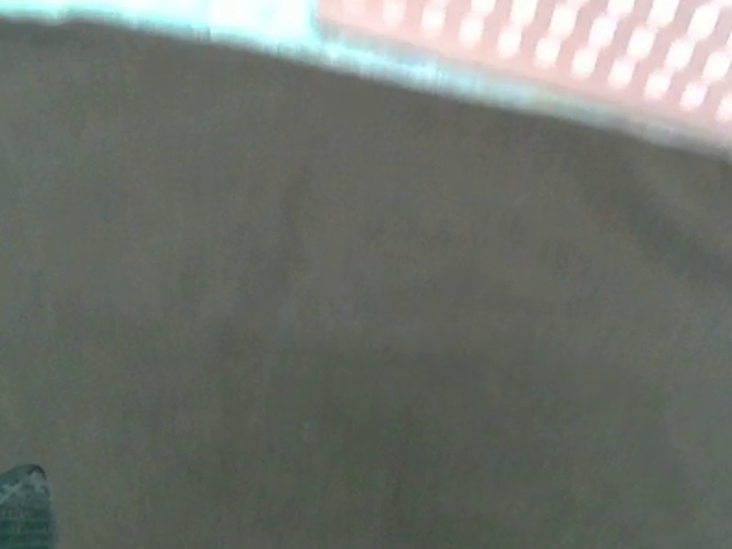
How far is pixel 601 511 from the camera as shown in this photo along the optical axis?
0.198 m

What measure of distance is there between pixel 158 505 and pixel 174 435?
18 millimetres

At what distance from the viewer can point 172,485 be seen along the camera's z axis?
182 mm

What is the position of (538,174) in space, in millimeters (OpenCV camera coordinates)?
(63, -36, 262)

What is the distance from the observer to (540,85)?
0.280m

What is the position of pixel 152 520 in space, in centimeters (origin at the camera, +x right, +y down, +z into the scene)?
(-5.1, 5.8, 17.7)

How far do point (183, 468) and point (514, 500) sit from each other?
0.086m

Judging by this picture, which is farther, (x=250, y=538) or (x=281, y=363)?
(x=281, y=363)

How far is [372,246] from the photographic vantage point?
0.759 feet

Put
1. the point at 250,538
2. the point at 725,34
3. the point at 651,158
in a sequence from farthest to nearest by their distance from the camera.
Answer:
the point at 651,158, the point at 725,34, the point at 250,538

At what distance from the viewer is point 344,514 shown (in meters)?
0.186

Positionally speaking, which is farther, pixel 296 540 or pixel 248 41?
pixel 248 41

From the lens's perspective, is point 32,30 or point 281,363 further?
point 32,30

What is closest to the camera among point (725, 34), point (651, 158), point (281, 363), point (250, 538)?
point (250, 538)

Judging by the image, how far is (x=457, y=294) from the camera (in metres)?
0.228

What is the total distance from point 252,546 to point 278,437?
0.028 meters

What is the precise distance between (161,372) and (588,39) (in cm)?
18.4

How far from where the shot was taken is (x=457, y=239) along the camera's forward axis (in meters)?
0.239

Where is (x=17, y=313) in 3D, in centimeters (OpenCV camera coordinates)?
(-9.4, 1.0, 19.9)

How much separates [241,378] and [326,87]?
0.389ft

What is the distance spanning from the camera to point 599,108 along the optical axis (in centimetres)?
28.3

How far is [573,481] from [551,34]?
155mm

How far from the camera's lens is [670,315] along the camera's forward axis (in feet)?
0.782
